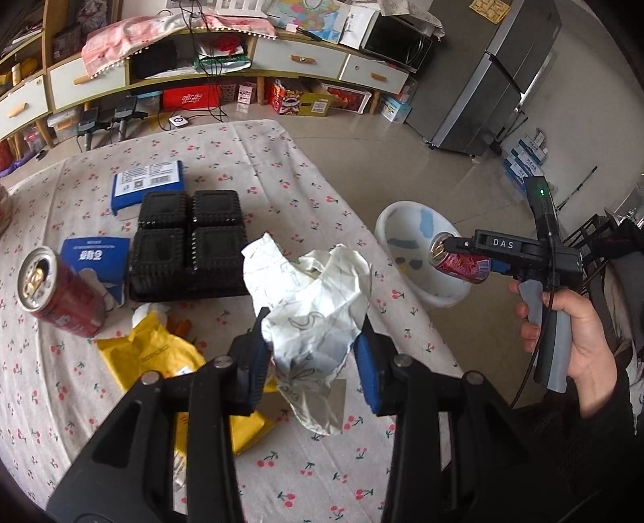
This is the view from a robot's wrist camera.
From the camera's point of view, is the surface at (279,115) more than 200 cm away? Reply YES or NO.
NO
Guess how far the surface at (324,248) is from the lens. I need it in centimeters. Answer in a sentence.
The surface at (324,248) is at a depth of 27.2 cm.
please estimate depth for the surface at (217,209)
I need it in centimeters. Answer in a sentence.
The surface at (217,209) sits 21.4 cm from the camera.
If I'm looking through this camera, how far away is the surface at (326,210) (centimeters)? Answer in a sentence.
The surface at (326,210) has a depth from the camera of 31.4 cm.
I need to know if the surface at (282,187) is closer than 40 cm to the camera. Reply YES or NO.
YES
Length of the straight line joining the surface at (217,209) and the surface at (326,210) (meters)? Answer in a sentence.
The straight-line distance between the surface at (217,209) and the surface at (326,210) is 0.146 m.
